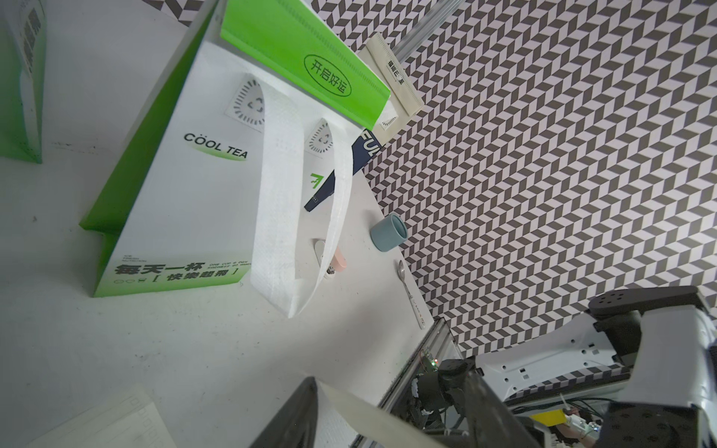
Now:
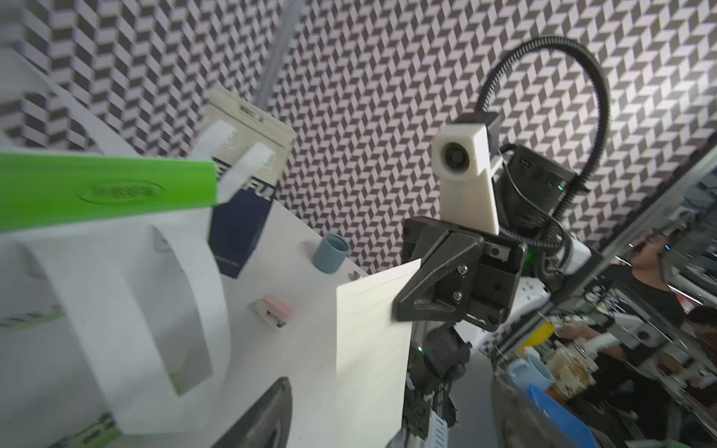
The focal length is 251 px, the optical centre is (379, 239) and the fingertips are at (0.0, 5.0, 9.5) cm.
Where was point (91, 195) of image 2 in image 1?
[311, 64]
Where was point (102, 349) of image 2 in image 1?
[266, 199]
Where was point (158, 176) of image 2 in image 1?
[355, 78]
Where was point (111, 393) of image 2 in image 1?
[260, 240]
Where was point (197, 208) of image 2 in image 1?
[356, 124]
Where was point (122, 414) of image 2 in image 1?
[258, 262]
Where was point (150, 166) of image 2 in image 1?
[355, 64]
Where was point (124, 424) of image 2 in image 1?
[254, 273]
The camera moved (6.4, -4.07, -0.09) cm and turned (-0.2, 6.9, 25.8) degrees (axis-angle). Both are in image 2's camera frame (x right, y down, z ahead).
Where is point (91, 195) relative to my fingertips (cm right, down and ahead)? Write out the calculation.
Match in image 1: (311, 64)
Lens distortion: small
Without the rotation = (311, 64) rotated by (0.2, -6.9, -25.8) degrees = (203, 109)
Disparity in x = 203 - 91 = 112 px
Pixels from centre = 203 - 379 = -176 px
Depth = (focal length * move right - pixels from centre * move ahead) / disparity = (251 * 6.4 - (-176) * (-0.09)) / 112 = (1606.4 - 15.84) / 112 = 1590.56 / 112 = 14.2 cm
Right of the camera = (x - centre x) * depth / focal length = (91 - 379) * 14.2 / 251 = -16.3 cm
Down from the camera = (y - centre y) * depth / focal length = (195 - 239) * 14.2 / 251 = -2.5 cm
Offset = (right, down, depth) - fingertips = (-16.3, -2.5, 14.2) - (0.0, 5.0, 9.5) = (-16.3, -7.5, 4.7) cm
If I closed now, would that point be between the fingertips? no
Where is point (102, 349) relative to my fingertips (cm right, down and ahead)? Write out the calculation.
Match in image 1: (266, 199)
Lens distortion: small
Without the rotation = (266, 199) rotated by (0.2, -6.9, -25.8) degrees = (221, 259)
Disparity in x = 221 - 102 = 119 px
Pixels from centre = 221 - 379 = -158 px
Depth = (focal length * move right - pixels from centre * move ahead) / disparity = (251 * 6.4 - (-158) * (-0.09)) / 119 = (1606.4 - 14.22) / 119 = 1592.18 / 119 = 13.4 cm
Right of the camera: about -14.9 cm
Down from the camera: about 5.5 cm
Offset = (right, down, depth) - fingertips = (-14.9, 5.5, 13.4) - (0.0, 5.0, 9.5) = (-14.9, 0.5, 3.9) cm
If I closed now, would that point be between the fingertips? no
